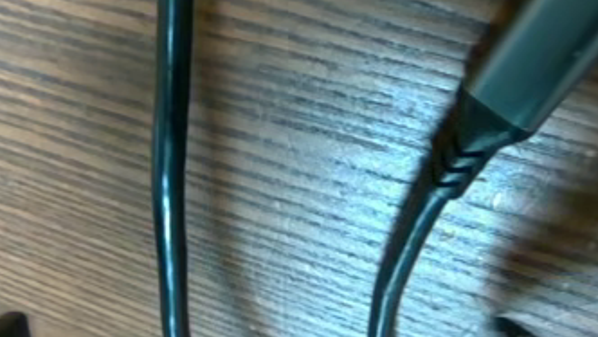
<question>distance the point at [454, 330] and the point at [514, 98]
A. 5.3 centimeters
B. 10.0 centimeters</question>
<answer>A.</answer>
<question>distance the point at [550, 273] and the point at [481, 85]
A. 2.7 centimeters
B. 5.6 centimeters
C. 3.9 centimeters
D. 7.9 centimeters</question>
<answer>C.</answer>
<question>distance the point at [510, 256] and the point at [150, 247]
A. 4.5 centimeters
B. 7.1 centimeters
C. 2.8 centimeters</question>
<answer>B.</answer>
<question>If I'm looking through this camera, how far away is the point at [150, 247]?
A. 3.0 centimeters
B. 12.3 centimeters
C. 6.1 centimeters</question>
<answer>B.</answer>
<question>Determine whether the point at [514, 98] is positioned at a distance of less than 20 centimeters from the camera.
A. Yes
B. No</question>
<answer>A.</answer>
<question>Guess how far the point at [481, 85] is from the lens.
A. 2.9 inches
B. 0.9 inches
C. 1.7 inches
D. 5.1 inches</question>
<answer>A.</answer>
